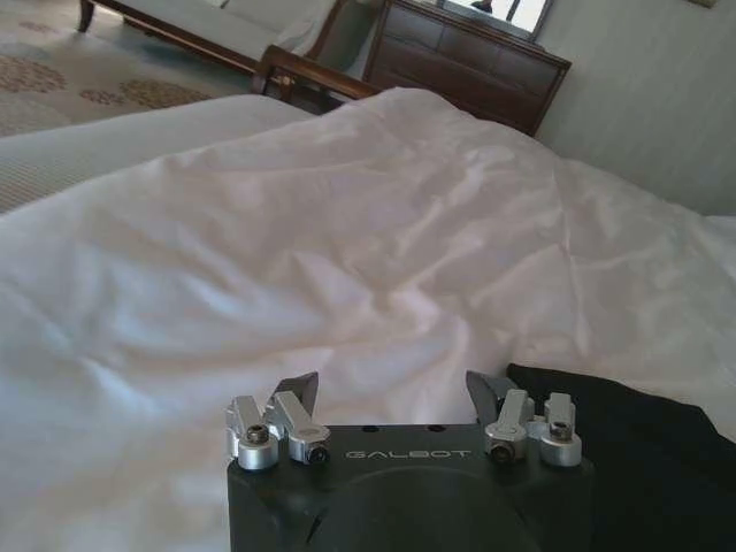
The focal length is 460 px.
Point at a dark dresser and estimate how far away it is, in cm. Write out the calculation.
Location: (430, 45)
Edge pixels: (378, 32), (556, 89)
Apparent size = √((556 - 378)² + (89 - 32)²) = 187 px
Actual size ≈ 110.4 cm
Depth = focal length × actual size / apparent size = 460 × 110.4 / 187 = 271.6 cm
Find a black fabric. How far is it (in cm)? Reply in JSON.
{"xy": [665, 466], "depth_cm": 32.2}
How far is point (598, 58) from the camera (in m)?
2.852
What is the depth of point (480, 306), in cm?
44.7
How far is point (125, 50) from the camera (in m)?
2.930
